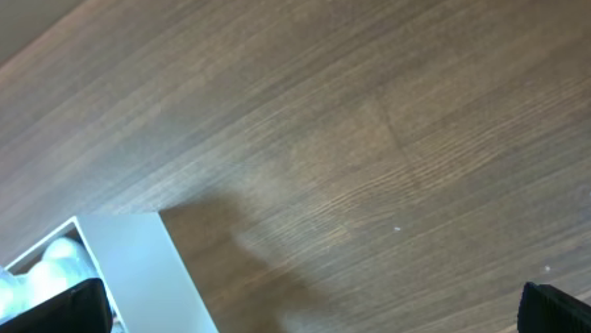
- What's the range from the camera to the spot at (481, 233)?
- 0.342 m
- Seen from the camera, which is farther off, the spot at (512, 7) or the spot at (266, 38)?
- the spot at (266, 38)
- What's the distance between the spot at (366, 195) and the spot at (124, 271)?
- 0.211 m
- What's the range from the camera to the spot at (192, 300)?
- 0.415 m
